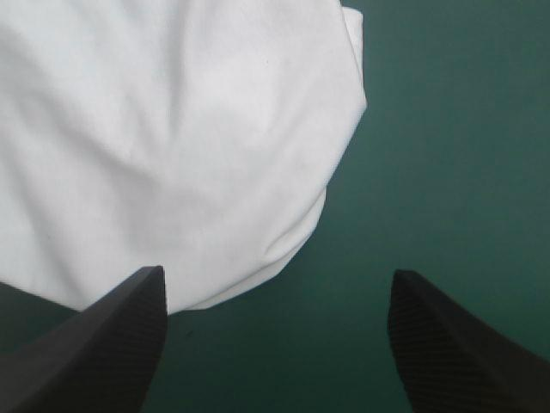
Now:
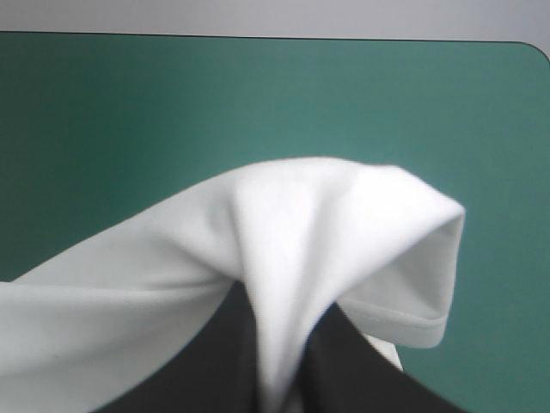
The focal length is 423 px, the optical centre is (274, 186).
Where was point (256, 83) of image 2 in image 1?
out of view
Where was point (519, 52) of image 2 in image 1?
out of view
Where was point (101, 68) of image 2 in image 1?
out of view
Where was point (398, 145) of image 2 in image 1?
out of view
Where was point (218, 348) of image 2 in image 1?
on the gripper
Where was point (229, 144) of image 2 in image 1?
out of view
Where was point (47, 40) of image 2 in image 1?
out of view
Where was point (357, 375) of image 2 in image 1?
on the gripper
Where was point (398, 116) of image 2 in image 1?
out of view
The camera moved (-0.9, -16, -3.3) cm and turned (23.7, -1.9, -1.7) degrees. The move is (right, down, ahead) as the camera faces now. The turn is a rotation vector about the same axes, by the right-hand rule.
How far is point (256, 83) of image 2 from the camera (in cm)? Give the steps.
In image 1: out of view, so can't triangulate
Depth by eye ≈ 44.3 cm
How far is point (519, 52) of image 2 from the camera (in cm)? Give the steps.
In image 1: out of view, so can't triangulate
Depth by eye ≈ 47.2 cm
